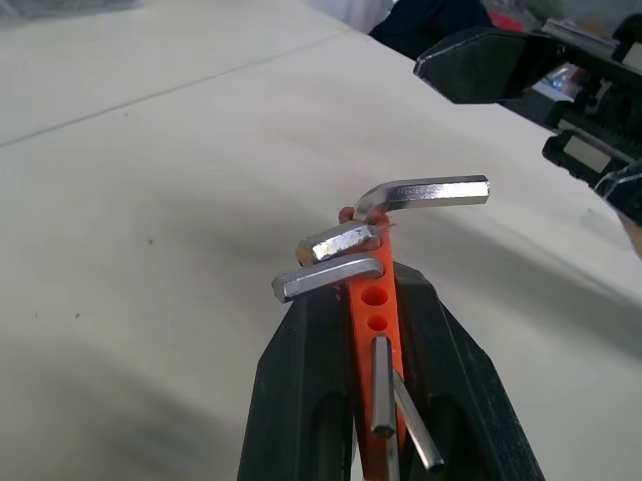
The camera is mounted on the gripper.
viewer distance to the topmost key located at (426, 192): 8.4 cm.
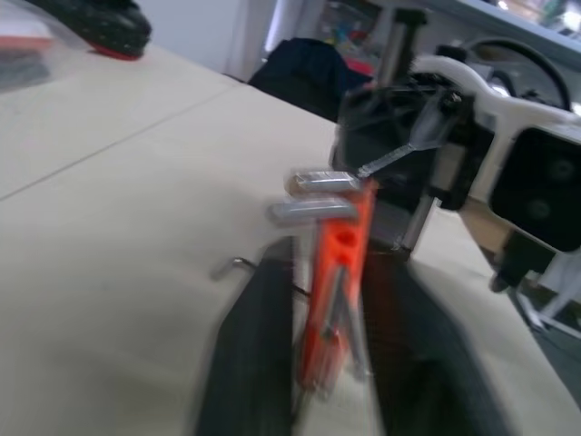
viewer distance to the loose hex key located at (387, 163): 8.8 cm.
